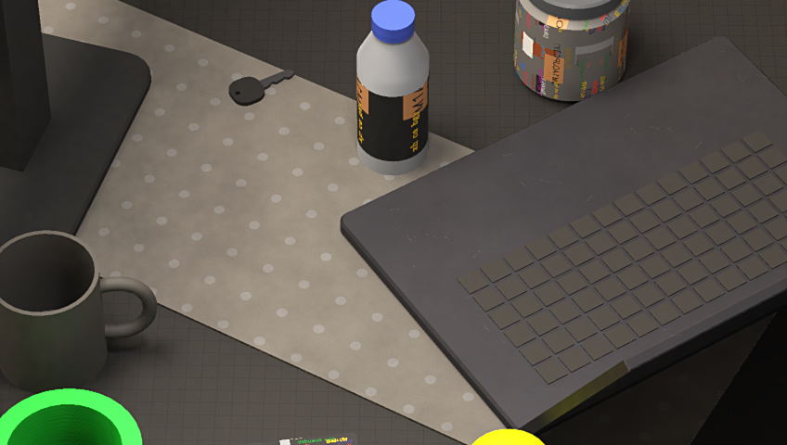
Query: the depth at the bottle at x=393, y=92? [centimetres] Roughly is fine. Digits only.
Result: 222
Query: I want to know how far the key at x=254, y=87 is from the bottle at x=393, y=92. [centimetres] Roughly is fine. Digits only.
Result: 16
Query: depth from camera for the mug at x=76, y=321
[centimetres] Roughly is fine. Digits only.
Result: 211
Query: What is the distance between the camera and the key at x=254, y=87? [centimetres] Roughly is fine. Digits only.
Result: 234
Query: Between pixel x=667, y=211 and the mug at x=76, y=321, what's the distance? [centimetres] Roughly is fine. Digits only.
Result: 43
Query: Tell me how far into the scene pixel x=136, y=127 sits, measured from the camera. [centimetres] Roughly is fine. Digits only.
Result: 232
